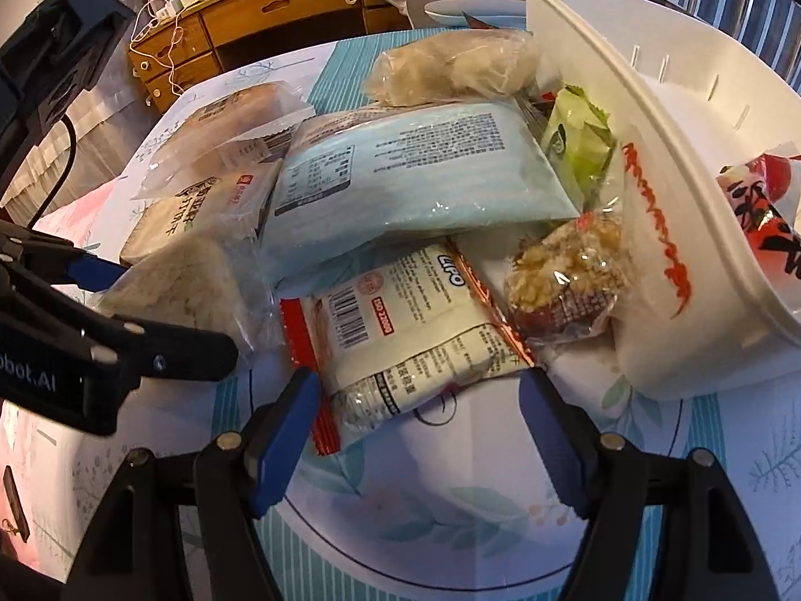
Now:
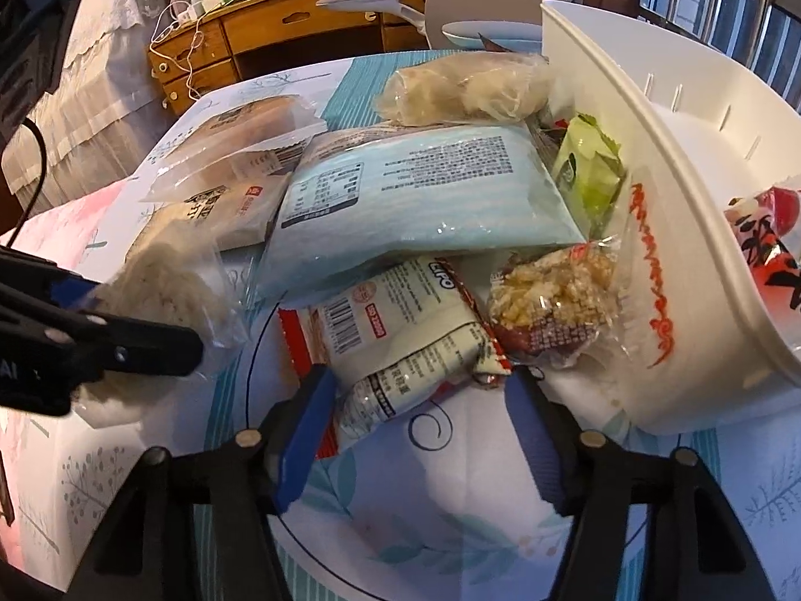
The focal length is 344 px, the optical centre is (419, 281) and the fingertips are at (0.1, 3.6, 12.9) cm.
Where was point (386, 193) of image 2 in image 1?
[378, 175]
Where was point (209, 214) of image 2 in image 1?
[201, 205]
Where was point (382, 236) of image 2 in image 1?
[376, 218]
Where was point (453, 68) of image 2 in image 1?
[440, 46]
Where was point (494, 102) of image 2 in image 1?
[482, 79]
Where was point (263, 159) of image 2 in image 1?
[253, 147]
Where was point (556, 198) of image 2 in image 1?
[548, 173]
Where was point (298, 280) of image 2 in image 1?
[294, 266]
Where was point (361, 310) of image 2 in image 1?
[367, 302]
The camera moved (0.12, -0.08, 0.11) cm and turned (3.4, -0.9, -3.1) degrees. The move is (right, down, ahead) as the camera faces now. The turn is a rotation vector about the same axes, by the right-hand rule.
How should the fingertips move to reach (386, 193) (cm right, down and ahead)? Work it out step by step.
Match in image 1: (378, 175)
Lens distortion: small
With the camera's turn undone = (378, 175) rotated by (-3.4, 0.9, 3.1) degrees = (389, 195)
Shift in x = 389 − 386 = 3 px, too small to triangulate
Depth by eye ≈ 14.5 cm
Right of the camera = (x − centre x) × depth / focal length = (386 − 419) × 14.5 / 344 = -1.4 cm
Down from the camera = (y − centre y) × depth / focal length = (193 − 281) × 14.5 / 344 = -3.7 cm
Offset = (right, down, depth) − fingertips = (-1.4, -3.7, 14.5) − (0.1, 3.6, 12.9) = (-1.5, -7.3, 1.6) cm
Would the fingertips close on that exact spot? no
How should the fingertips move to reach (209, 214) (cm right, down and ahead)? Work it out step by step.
Match in image 1: (201, 205)
Lens distortion: too large to triangulate
Depth by eye ≈ 17.3 cm
Right of the camera ≈ -12.4 cm
Down from the camera ≈ -4.0 cm
Offset = (right, down, depth) − fingertips = (-12.4, -4.0, 17.3) − (0.1, 3.6, 12.9) = (-12.5, -7.6, 4.4) cm
Would the fingertips close on that exact spot? no
